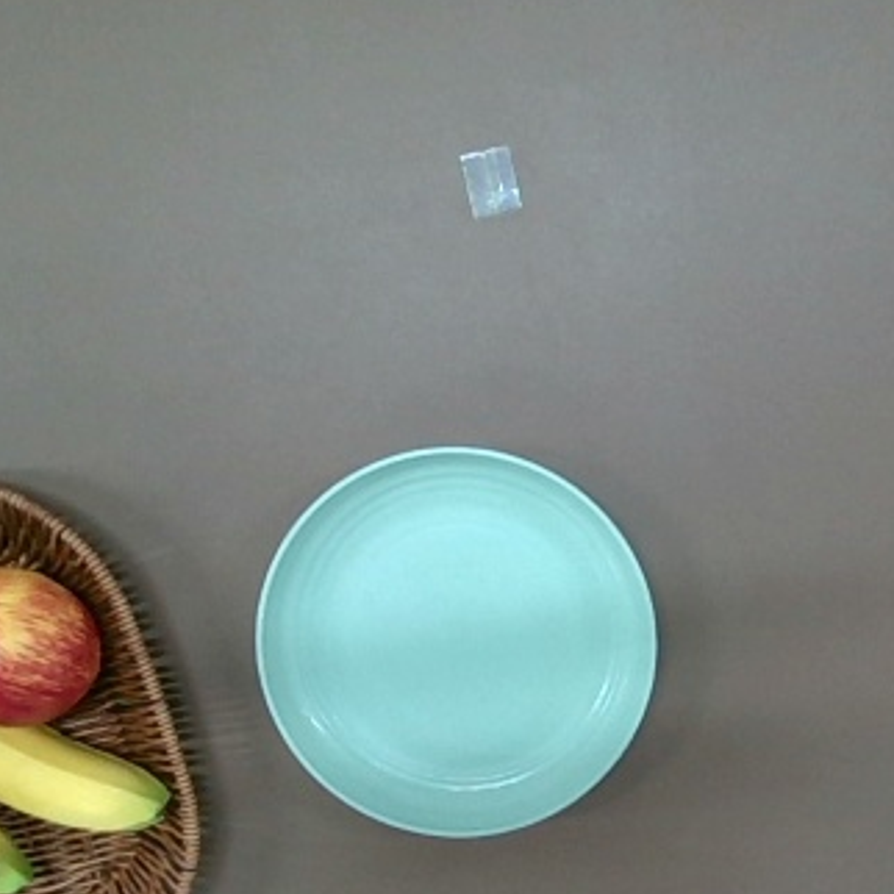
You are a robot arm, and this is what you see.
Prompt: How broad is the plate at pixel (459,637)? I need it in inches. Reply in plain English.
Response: Width-wise, the plate at pixel (459,637) comes in at 7.7 in.

